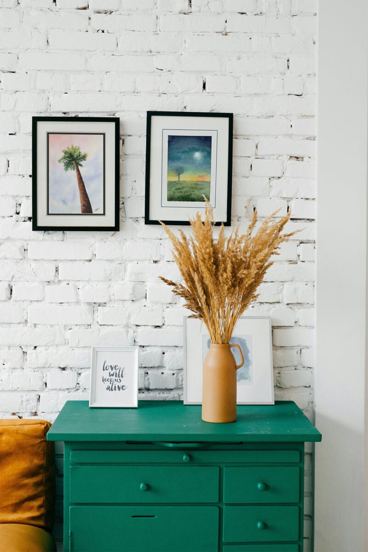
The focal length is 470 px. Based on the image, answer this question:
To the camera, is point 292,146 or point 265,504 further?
point 292,146

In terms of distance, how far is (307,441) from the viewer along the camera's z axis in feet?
4.71

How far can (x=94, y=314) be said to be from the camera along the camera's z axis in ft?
6.06

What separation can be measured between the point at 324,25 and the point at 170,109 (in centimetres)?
68

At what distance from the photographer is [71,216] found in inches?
71.6

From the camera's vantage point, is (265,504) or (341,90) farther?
(341,90)

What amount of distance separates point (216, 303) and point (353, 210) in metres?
0.71

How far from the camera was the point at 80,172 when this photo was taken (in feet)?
5.98

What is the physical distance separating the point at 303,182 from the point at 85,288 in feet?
3.16

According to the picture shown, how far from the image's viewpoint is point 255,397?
1770 mm

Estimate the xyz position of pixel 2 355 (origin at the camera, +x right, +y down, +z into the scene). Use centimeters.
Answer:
(-71, 31, 183)

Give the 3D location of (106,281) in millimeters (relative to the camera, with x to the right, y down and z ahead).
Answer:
(-307, 22, 1846)

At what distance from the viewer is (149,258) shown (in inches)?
72.7

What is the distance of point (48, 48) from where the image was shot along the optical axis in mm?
1828

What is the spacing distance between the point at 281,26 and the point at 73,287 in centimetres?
132

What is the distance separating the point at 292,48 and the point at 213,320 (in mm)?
1140

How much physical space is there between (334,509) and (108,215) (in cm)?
143

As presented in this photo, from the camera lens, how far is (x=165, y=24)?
1.83m

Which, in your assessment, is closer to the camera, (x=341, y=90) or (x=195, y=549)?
(x=195, y=549)

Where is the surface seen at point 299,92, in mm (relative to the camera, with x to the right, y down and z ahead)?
(461, -731, 1856)

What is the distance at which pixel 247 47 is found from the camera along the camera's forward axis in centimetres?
185
